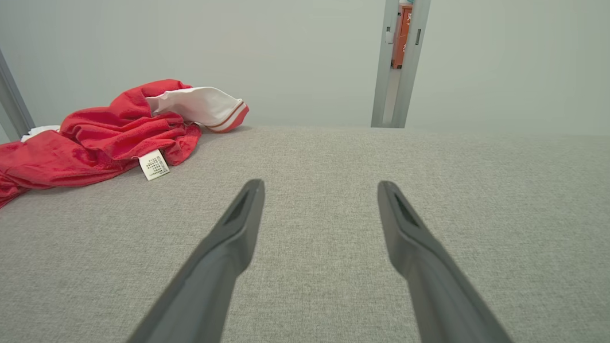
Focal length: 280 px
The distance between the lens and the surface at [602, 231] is two hundred fifty-four millimetres.
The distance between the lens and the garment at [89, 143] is three hundred thirty-three millimetres.
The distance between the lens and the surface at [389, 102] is seven hundred sixty-four millimetres.
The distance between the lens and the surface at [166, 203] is two hundred ninety-five millimetres.
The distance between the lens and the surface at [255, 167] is three hundred fifty-one millimetres.
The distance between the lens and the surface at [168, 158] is three hundred fifty-three millimetres.
